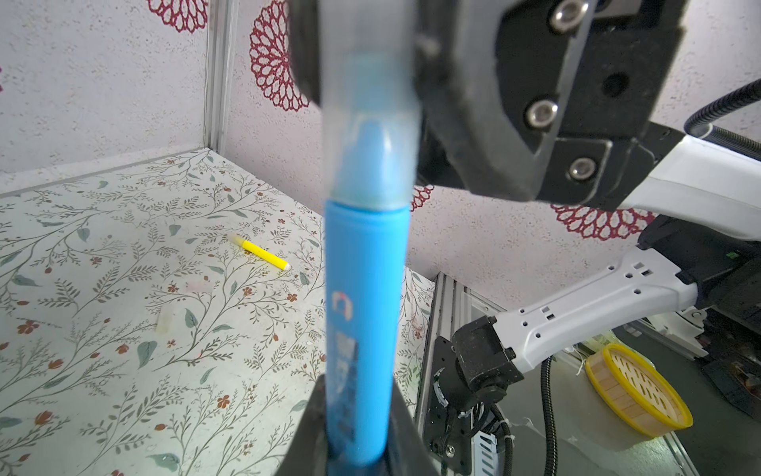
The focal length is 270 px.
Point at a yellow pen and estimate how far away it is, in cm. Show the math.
Pixel: (247, 245)
Opposite edges: (228, 235), (289, 268)
Size in the image = √((289 − 228)² + (268 − 235)²) = 69 px
Actual size ≈ 13.8 cm
Distance = focal length × actual size ÷ size in the image = 270 × 13.8 ÷ 69 = 54.0 cm
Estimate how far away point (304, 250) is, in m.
0.582
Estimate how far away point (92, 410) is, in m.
0.279
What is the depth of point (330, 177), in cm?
4.6
